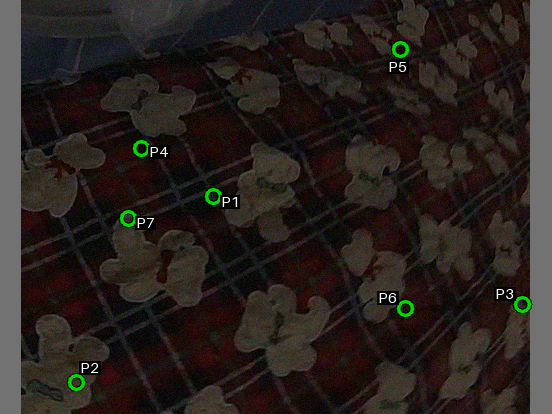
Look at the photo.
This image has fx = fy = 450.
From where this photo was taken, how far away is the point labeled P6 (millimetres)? around 374 mm
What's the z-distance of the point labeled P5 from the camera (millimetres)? around 556 mm
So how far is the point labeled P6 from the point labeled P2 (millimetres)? around 260 mm
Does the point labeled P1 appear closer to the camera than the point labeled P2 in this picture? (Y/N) N
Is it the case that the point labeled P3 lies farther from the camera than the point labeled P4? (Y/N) Y
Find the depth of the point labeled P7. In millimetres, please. around 303 mm
